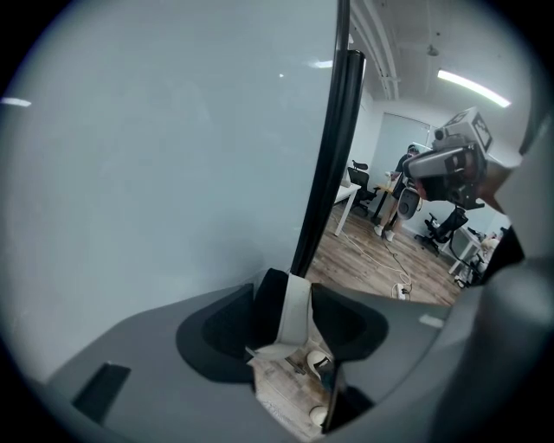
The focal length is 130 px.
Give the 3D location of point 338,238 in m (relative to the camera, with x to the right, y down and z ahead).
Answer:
(0.829, 0.239, 1.720)

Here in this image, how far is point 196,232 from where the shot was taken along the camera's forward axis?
0.202 ft

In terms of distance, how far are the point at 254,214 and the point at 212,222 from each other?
0.092ft

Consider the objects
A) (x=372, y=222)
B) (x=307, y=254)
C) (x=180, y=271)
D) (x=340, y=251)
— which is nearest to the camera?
(x=180, y=271)

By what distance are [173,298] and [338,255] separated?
1613 millimetres

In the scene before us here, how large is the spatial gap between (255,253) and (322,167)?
0.10 m

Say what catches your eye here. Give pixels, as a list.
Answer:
- eraser [280, 316]

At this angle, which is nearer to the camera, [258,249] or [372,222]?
[258,249]

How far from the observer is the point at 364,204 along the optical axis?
270.8cm

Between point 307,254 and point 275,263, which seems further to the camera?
point 307,254

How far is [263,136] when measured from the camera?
2.48 inches

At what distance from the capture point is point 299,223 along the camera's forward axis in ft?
0.45

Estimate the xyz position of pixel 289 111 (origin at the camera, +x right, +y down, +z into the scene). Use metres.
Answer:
(0.007, -0.066, 0.065)

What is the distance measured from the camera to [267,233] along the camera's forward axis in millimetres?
106

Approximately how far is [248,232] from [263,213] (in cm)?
1.7

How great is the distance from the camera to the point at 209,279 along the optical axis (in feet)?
0.27

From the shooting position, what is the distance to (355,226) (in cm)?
206.4

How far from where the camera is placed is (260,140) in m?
0.06
